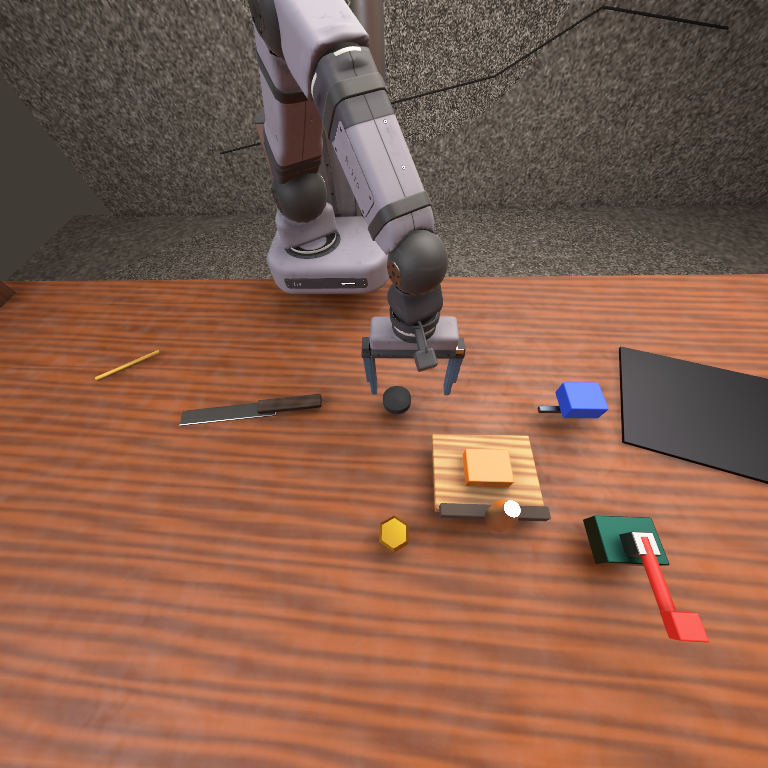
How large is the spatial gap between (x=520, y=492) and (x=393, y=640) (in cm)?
28.6

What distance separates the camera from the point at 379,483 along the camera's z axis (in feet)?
1.83

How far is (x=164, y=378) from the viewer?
708mm

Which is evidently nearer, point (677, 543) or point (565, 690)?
point (565, 690)

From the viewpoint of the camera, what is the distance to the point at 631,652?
42.2 centimetres

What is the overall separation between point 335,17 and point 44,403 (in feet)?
2.94

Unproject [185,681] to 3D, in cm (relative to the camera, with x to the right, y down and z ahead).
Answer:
(-27.3, 40.9, 42.6)

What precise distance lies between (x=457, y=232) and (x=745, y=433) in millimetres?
2215

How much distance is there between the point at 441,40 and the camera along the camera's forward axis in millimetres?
1769

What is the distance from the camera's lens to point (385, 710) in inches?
15.83

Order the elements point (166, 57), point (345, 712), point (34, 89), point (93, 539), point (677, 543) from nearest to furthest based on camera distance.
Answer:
point (345, 712) → point (677, 543) → point (93, 539) → point (166, 57) → point (34, 89)

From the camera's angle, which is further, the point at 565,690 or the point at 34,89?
the point at 34,89

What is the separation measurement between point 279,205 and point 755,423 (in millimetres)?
998

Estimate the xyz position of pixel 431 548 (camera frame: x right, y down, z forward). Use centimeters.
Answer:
(7.7, 26.5, 50.0)

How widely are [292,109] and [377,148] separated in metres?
0.21

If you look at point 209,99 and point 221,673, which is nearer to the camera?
point 221,673

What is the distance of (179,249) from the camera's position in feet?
7.98

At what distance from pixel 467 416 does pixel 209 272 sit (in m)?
2.35

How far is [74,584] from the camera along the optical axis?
0.49 m

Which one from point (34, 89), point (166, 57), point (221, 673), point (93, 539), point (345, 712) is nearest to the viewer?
point (345, 712)

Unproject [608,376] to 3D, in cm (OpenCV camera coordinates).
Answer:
(47.7, -1.6, 65.9)

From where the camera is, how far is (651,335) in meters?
0.71

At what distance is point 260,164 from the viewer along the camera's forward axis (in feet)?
7.67
